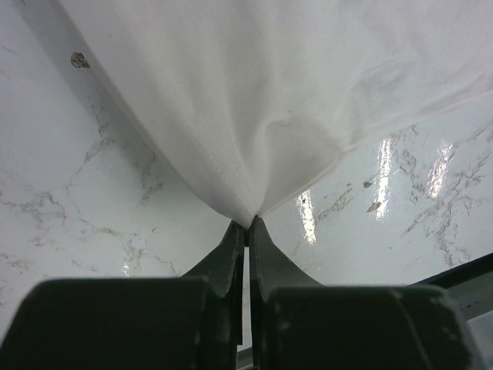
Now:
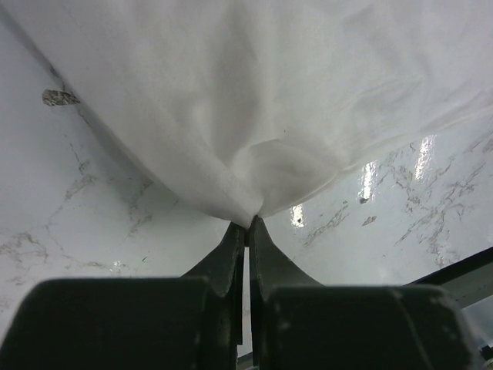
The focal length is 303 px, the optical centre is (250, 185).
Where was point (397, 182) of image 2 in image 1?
[401, 167]
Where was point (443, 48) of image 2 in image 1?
[440, 29]
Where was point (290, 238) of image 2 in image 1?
[295, 219]
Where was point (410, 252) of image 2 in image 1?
[417, 246]
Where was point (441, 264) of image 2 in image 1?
[450, 263]
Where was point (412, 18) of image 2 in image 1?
out of view
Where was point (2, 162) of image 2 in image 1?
[32, 119]
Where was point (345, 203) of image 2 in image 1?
[349, 185]
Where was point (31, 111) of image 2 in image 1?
[60, 71]
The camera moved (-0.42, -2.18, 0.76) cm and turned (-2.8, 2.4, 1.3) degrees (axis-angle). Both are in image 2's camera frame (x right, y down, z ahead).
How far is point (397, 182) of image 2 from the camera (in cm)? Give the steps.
Same point in image 1: (401, 167)
Lens distortion: small
Corrected for the turn = (401, 167) rotated by (2.8, -2.4, -1.3) degrees = (385, 149)
Shift in y = 149 - 182 = -33 px
Pixels from centre = 149 - 185 = -36 px
Depth = (focal length * move down - pixels from centre * move ahead) / shift = (303 * (-2.18) - (-36) * 0.76) / (-33) = (-660.54 - (-27.36)) / (-33) = -633.18 / (-33) = 19.2 cm
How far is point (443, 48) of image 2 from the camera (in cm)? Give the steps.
Same point in image 1: (440, 29)
Lens distortion: small
Corrected for the turn = (440, 29) rotated by (2.8, -2.4, -1.3) degrees = (424, 10)
Shift in y = 10 - 48 = -38 px
Pixels from centre = 10 - 185 = -175 px
Depth = (focal length * move down - pixels from centre * move ahead) / shift = (303 * (-2.18) - (-175) * 0.76) / (-38) = (-660.54 - (-133)) / (-38) = -527.54 / (-38) = 13.9 cm
